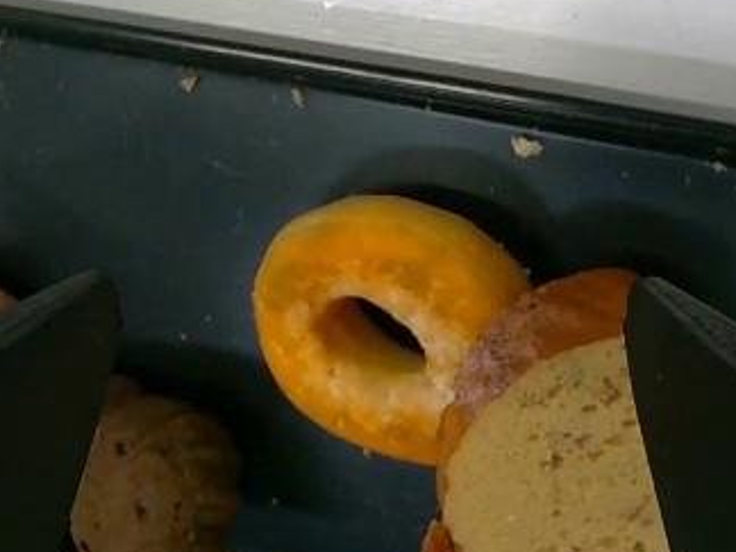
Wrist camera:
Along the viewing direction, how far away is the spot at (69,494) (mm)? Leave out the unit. 136
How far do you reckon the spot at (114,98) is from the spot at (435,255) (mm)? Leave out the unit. 142
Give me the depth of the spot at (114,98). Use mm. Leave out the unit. 324
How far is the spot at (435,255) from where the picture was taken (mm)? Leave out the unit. 260
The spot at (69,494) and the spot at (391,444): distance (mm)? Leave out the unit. 164
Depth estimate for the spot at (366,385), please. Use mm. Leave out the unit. 288
